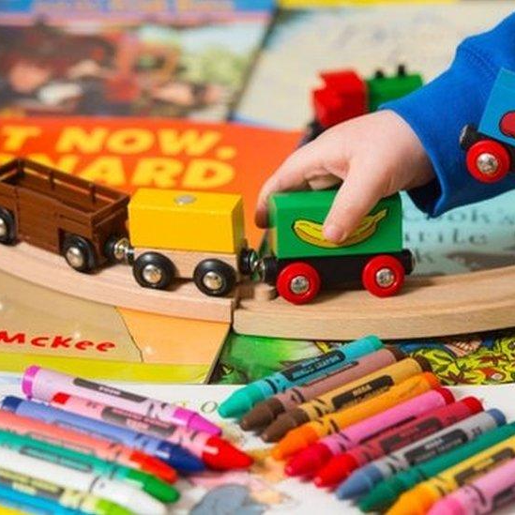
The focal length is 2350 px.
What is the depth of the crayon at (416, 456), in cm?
96.9
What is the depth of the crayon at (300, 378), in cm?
102.4
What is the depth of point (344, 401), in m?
1.01
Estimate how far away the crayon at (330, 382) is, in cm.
101.3
